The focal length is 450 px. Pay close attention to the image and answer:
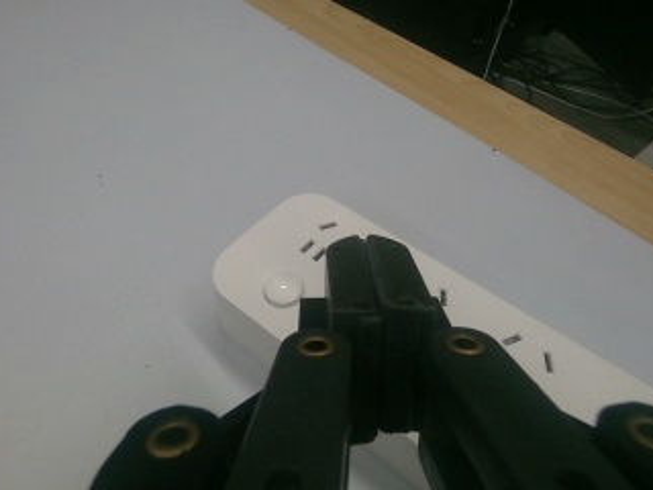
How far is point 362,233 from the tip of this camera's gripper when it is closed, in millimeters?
74

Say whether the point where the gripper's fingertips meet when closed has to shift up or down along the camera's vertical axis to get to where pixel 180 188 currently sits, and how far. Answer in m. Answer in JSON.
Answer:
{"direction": "up", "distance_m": 0.037}

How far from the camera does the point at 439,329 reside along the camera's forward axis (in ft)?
0.246

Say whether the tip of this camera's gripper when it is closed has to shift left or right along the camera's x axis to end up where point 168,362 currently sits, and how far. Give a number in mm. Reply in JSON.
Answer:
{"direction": "left", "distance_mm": 70}

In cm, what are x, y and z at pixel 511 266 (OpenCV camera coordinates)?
(9.2, 1.1, 22.3)

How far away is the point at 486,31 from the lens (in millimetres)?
1492

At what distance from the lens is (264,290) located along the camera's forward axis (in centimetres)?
16.4

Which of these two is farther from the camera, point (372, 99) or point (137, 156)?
point (372, 99)

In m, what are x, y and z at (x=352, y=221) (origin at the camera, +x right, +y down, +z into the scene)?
(0.011, -0.010, 0.189)

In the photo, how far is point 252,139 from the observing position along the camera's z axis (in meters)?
0.269

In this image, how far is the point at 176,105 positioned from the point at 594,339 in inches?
10.62

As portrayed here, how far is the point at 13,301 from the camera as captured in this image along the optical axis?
0.190 metres

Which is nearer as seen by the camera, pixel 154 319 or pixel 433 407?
pixel 433 407

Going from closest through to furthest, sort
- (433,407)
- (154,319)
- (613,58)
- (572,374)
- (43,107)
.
(433,407) → (572,374) → (154,319) → (43,107) → (613,58)

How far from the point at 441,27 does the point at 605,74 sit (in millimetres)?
678

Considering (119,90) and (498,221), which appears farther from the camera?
(119,90)

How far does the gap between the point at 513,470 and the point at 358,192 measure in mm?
206

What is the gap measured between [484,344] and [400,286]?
0.017 metres

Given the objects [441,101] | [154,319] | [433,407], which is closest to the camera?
[433,407]

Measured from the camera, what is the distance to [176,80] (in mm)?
303

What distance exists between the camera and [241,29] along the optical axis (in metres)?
0.353

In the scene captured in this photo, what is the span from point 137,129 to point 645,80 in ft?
5.356

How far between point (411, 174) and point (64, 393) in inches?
7.92

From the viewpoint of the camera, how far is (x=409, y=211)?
0.792 ft

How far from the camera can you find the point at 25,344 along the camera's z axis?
17.8 centimetres

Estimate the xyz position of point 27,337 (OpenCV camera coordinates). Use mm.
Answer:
(-124, 39, 180)

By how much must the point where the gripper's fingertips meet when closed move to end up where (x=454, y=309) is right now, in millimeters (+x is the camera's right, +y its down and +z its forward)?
(41, 17, 53)
